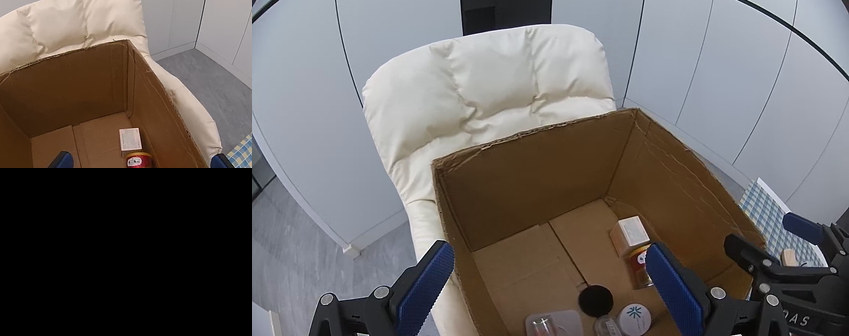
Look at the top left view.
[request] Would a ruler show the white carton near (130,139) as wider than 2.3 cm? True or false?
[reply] True.
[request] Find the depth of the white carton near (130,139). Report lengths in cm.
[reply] About 34.2 cm.
